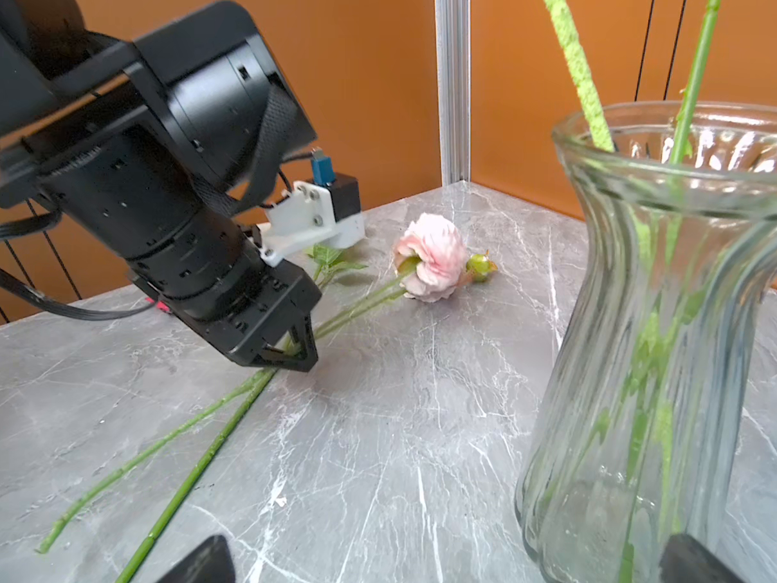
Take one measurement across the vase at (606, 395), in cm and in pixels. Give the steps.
Actual size ~ 21.8 cm
Edges: (528, 551), (751, 106)
Apparent size = sqrt((751 - 528)**2 + (551 - 106)**2) = 498 px
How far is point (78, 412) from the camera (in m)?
0.357
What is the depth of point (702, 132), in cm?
17.3
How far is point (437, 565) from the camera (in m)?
0.247
